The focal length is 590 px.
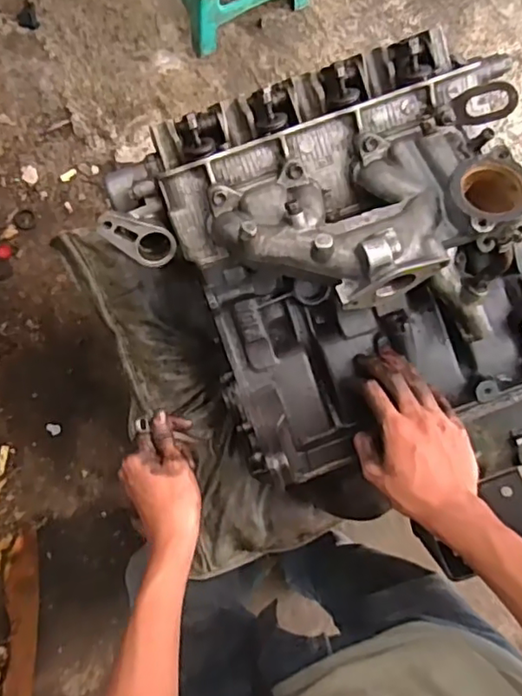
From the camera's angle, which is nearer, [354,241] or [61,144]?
[354,241]

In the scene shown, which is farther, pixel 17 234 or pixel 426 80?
pixel 17 234

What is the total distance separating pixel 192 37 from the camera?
1.401 metres

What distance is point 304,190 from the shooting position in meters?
0.520

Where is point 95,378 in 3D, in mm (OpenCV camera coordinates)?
(-357, 62, 1258)

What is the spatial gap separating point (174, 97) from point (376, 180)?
104.8 centimetres

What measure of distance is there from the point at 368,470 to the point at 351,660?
0.150 m

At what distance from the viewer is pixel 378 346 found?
1.963 feet

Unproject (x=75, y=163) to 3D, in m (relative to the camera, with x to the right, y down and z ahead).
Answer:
(-0.437, -0.437, 1.332)

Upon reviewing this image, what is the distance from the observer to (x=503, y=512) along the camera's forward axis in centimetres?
53.5

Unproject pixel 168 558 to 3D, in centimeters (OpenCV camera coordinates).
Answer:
(-7.8, 17.3, 50.3)

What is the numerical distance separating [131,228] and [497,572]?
41.0cm

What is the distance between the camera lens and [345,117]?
0.528 m

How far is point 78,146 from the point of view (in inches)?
52.63

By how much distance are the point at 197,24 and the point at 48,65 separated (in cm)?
37.5

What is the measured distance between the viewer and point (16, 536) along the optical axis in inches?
47.38

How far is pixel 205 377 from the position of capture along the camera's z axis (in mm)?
757

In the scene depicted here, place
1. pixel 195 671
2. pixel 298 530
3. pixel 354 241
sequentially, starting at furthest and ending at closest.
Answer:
pixel 298 530
pixel 195 671
pixel 354 241

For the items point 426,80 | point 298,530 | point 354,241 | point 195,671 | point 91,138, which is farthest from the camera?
point 91,138

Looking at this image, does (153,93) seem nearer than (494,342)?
No

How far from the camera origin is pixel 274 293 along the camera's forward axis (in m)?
0.580

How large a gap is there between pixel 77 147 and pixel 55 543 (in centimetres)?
87.7

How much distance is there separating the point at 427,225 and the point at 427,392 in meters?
0.156
